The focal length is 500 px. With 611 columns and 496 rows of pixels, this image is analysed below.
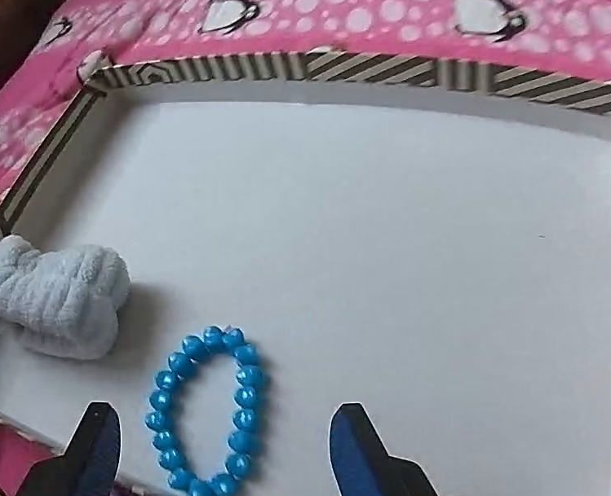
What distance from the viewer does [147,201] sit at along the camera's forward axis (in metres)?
0.270

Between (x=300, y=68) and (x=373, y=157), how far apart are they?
6.5 cm

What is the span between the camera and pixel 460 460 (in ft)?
0.551

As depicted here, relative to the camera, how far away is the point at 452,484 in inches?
6.43

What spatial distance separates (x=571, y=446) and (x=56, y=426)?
222mm

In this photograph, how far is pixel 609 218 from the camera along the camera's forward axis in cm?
21.1

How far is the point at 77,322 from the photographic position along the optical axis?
193mm

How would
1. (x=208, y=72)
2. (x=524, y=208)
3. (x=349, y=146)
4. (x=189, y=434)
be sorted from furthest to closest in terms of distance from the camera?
(x=208, y=72), (x=349, y=146), (x=524, y=208), (x=189, y=434)

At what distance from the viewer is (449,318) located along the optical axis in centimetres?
20.1

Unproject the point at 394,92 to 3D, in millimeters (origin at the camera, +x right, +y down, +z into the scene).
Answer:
(50, -85, 264)

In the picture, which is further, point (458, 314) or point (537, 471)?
point (458, 314)

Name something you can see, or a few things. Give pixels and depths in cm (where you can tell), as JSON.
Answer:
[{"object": "pale blue fluffy scrunchie", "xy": [57, 298], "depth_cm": 19.3}, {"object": "blue bead bracelet", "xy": [207, 415]}]

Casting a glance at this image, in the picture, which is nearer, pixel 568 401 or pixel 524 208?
pixel 568 401

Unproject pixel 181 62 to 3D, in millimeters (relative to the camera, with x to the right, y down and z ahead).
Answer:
(-72, -115, 286)

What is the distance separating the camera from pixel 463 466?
166mm

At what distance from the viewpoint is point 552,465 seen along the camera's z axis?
159 millimetres

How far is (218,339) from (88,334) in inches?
2.22

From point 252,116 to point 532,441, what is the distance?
227 millimetres
